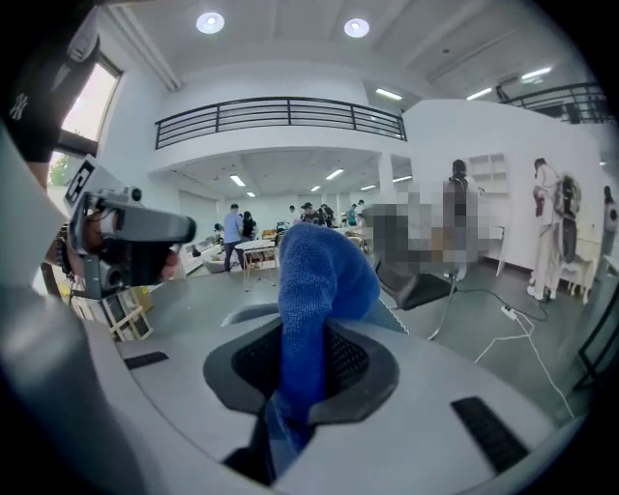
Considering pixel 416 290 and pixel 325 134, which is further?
pixel 325 134

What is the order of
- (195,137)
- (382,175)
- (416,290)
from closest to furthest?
1. (416,290)
2. (195,137)
3. (382,175)

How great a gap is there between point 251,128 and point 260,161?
4.270 ft

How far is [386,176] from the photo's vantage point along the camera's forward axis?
10.037ft

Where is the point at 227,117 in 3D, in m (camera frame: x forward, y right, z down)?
(2.273, -1.720, -2.690)

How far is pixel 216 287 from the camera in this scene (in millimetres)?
2608

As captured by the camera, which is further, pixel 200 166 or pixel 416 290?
pixel 200 166

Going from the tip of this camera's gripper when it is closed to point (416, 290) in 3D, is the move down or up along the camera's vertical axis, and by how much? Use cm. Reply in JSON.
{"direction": "down", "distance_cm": 20.4}

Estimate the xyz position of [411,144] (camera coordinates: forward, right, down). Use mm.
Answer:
(2937, 2676, -2628)

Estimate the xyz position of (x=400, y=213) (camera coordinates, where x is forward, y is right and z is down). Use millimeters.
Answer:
(645, 449, -155)

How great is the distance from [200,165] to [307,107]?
3.015 metres

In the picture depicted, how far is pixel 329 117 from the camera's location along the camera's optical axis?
8.930 feet

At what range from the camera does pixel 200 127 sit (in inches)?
86.00

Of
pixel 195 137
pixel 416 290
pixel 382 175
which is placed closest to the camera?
pixel 416 290

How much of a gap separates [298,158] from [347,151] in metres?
1.370

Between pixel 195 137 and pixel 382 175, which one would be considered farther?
pixel 382 175

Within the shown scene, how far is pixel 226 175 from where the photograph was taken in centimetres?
407.3

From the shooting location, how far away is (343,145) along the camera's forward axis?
2.747 meters

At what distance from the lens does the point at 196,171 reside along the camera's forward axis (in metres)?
3.337

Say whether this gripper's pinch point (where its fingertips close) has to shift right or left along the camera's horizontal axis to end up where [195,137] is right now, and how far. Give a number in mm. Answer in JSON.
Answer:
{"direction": "left", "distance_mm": 2270}

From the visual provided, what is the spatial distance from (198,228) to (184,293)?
3159mm

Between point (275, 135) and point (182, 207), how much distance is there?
11.458 feet

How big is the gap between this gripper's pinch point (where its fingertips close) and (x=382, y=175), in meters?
3.817

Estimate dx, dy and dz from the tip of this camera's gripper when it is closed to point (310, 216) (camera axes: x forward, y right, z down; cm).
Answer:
(325.9, 4.5, -71.9)

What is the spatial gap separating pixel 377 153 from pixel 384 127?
1014mm

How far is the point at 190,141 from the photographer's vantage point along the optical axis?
2090 millimetres

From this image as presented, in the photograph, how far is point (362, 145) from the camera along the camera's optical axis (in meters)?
2.823
